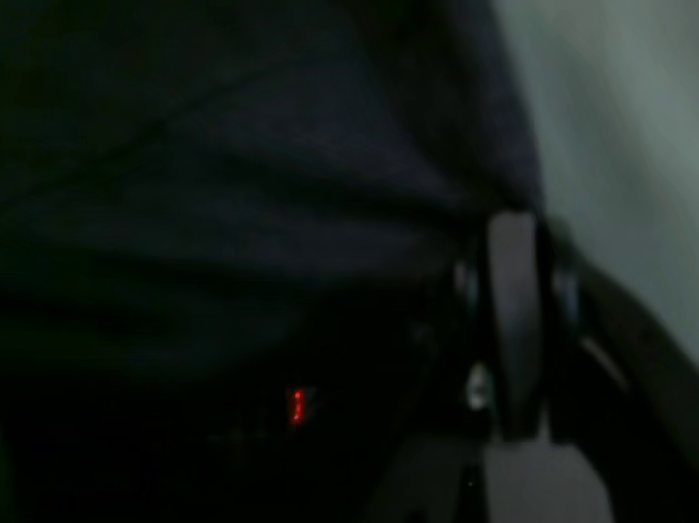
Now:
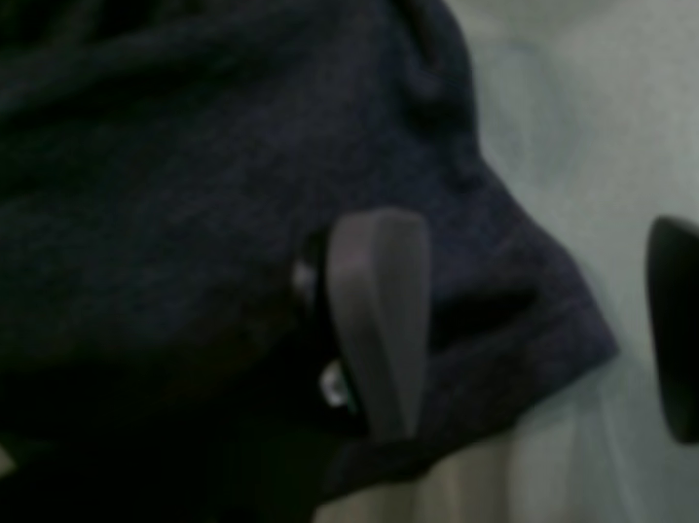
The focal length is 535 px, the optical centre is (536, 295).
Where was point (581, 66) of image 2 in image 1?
out of view
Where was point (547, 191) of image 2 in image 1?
out of view
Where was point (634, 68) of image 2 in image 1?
out of view
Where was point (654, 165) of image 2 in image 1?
out of view
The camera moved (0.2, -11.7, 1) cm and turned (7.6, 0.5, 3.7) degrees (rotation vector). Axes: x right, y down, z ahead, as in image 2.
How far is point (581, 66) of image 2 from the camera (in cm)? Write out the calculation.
Same point in image 1: out of view, so can't triangulate
Estimated depth ~ 17.4 cm
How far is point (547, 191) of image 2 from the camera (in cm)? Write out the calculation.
Same point in image 1: out of view, so can't triangulate
Estimated depth ~ 17.0 cm
